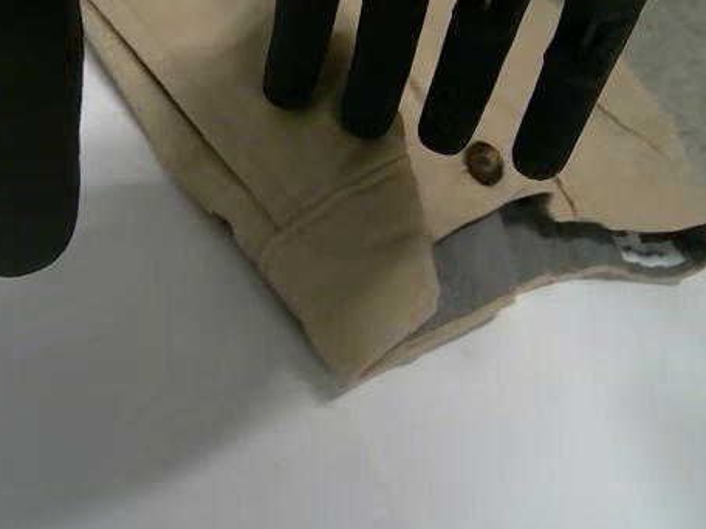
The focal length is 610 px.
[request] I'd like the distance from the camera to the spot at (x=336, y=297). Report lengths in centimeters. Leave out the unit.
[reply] 16.8
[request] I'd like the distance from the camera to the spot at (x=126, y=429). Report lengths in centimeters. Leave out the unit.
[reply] 12.8
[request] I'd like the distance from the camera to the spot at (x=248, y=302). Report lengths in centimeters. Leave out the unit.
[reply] 16.4
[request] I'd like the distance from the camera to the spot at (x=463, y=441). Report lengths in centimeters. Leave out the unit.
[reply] 19.4
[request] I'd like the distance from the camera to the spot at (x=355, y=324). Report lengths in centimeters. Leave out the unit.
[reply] 16.8
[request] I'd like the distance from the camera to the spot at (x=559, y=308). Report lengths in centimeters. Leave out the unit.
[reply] 28.3
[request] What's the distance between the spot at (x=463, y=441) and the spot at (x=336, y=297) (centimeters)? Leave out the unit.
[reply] 6.6
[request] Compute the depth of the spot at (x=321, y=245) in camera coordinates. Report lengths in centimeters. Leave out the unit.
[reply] 16.6
